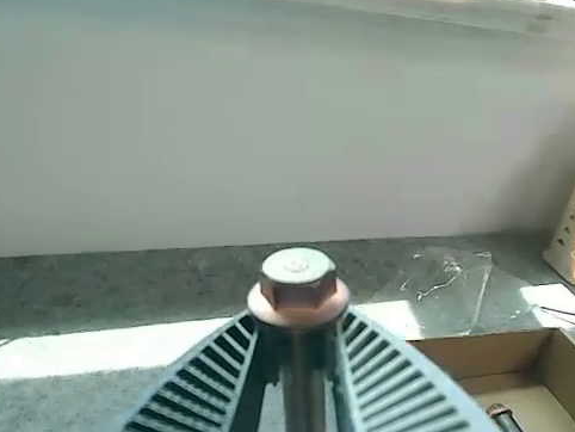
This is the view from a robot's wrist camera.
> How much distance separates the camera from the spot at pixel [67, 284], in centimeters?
46.2 centimeters
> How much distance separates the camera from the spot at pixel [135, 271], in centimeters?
49.2 centimeters
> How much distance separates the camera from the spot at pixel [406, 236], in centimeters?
61.5 centimeters
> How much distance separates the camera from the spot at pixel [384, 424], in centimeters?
8.7 centimeters
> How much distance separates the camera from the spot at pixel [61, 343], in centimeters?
40.4 centimeters
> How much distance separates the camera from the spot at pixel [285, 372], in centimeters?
11.7 centimeters
